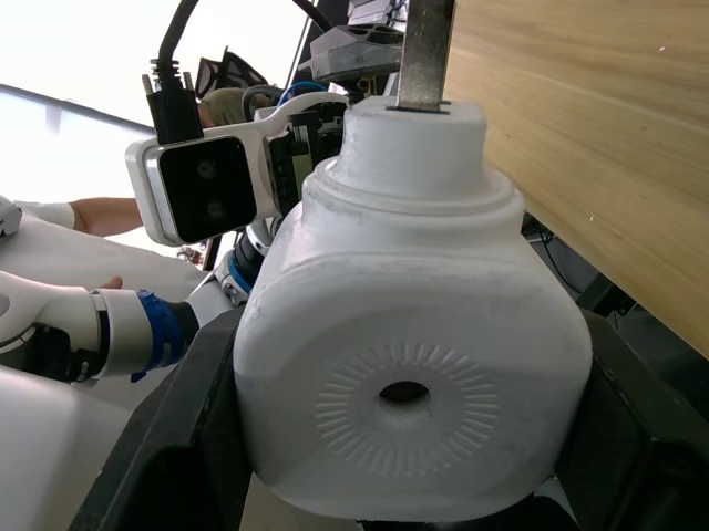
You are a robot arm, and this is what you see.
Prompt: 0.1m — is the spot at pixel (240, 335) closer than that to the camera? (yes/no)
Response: yes

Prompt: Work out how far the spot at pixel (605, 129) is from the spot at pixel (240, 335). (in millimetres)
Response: 371mm

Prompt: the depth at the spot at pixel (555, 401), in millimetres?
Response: 68mm

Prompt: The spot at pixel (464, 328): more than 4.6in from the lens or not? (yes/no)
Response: no

